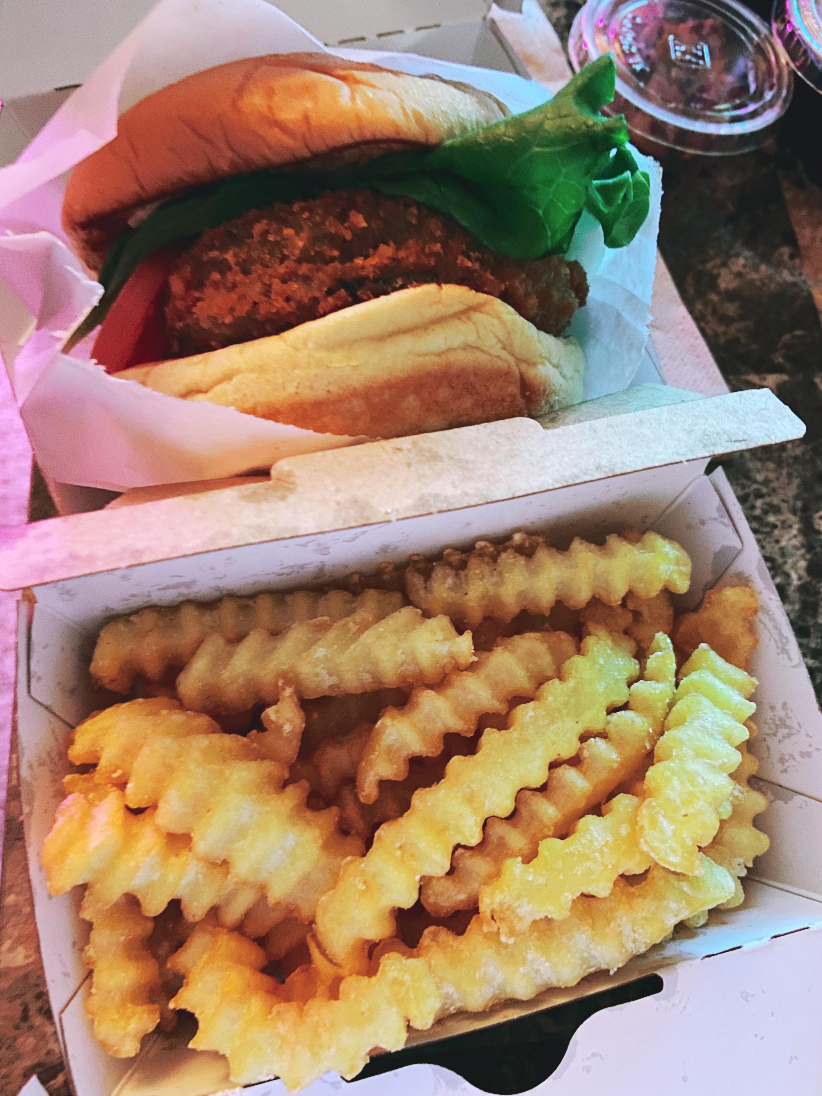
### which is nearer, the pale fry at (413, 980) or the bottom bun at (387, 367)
The pale fry.

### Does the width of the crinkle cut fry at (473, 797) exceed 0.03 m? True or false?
False.

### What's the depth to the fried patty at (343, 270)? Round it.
About 0.18 m.

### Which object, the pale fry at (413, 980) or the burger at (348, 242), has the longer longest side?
The burger.

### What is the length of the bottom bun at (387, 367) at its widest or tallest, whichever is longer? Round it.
About 0.09 m.

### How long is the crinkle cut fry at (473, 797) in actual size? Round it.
About 0.07 m.

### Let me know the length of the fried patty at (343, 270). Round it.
About 0.08 m.

